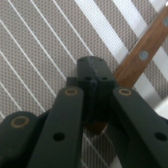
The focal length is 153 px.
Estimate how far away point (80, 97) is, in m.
0.07
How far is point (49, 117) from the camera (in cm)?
6.0
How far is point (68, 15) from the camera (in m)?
0.10
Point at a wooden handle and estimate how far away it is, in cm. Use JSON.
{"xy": [144, 49], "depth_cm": 9.2}
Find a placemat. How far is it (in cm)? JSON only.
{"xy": [1, 52], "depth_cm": 10.3}
